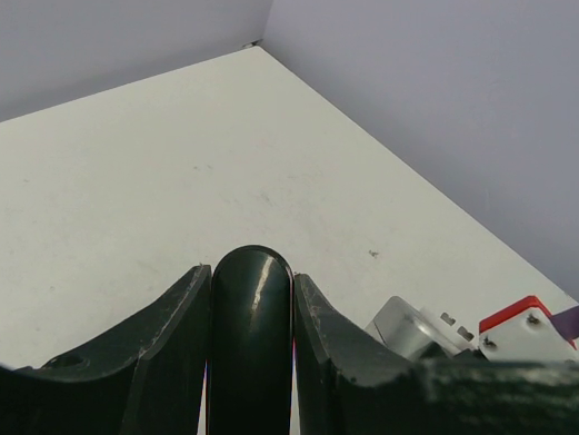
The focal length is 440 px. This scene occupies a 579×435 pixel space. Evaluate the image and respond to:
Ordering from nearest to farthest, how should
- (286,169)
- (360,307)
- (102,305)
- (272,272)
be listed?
(272,272) < (102,305) < (360,307) < (286,169)

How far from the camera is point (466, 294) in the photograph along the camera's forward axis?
523mm

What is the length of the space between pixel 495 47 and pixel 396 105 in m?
0.151

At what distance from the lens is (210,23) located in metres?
0.643

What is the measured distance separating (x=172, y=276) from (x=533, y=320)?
1.141 feet

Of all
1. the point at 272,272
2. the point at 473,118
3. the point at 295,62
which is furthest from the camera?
the point at 295,62

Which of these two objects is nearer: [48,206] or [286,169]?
[48,206]

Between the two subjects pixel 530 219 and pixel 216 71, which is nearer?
pixel 530 219

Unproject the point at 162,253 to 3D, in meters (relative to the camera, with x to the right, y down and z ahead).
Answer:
(-0.127, 0.036, 0.430)

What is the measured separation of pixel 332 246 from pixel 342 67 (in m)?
0.325

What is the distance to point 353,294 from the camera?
471 mm

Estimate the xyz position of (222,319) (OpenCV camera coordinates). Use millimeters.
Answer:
(-15, 23, 97)

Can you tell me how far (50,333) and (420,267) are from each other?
1.308ft

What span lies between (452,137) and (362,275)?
0.268 metres

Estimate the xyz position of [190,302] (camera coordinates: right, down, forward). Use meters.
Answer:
(-0.024, 0.020, 0.103)

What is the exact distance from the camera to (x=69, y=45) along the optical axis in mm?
487

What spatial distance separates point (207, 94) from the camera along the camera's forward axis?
2.012ft

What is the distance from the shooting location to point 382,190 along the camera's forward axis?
0.595m

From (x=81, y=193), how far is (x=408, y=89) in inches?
18.12

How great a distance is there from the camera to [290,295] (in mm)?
134

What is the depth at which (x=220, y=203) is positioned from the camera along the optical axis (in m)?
0.495

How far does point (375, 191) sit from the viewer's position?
59.0 cm

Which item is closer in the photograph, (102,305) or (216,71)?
(102,305)
